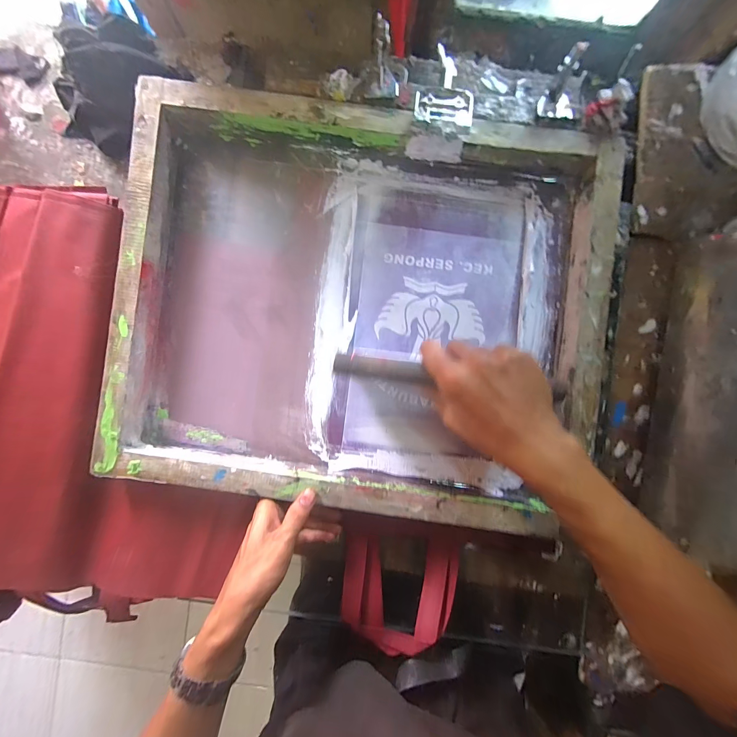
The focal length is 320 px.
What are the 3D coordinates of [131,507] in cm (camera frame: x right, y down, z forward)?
(-28.6, 16.7, 38.1)

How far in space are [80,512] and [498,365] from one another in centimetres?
48.8

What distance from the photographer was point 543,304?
39.5cm

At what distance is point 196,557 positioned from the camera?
15.23 inches

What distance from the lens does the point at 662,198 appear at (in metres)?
0.395

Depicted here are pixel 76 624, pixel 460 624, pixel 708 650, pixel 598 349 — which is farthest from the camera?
pixel 76 624

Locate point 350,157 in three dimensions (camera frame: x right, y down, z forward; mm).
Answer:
(-22, -267, 400)

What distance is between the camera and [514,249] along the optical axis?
1.299 ft

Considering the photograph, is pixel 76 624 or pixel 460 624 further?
pixel 76 624

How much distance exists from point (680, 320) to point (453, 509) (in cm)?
34.2

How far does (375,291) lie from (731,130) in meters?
0.447

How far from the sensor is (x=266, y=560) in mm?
308

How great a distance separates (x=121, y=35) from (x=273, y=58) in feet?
0.573

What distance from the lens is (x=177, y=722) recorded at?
0.291m

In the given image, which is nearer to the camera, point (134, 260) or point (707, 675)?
point (707, 675)

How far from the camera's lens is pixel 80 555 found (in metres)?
0.372

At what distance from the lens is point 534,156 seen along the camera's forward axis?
36.5 cm

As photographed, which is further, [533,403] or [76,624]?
[76,624]

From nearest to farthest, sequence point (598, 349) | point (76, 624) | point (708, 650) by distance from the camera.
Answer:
point (708, 650), point (598, 349), point (76, 624)

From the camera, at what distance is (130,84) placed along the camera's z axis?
37.3 centimetres

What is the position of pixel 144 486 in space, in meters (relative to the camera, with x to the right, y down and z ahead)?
(-0.270, 0.142, 0.381)

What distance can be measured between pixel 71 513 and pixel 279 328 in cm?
32.0

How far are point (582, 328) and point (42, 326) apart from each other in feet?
2.000
